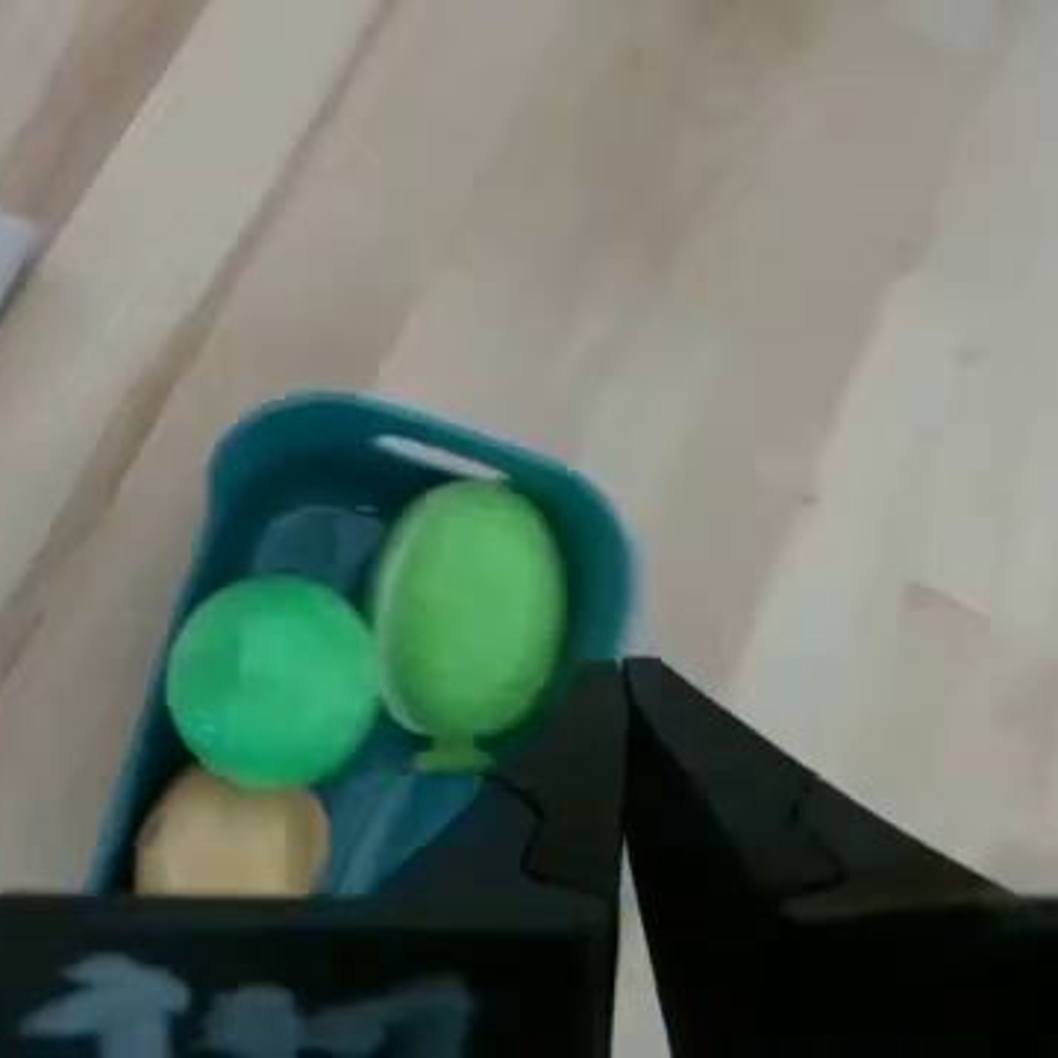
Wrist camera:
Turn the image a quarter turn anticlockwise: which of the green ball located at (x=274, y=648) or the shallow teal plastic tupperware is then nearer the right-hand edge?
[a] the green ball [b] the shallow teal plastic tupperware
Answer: a
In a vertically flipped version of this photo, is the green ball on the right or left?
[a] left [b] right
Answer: a
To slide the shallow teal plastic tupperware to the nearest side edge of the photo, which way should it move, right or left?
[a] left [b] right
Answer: a
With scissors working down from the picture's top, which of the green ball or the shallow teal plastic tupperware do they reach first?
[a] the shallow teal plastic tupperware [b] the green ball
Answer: a
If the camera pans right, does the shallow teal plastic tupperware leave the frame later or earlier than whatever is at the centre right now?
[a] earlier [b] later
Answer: a
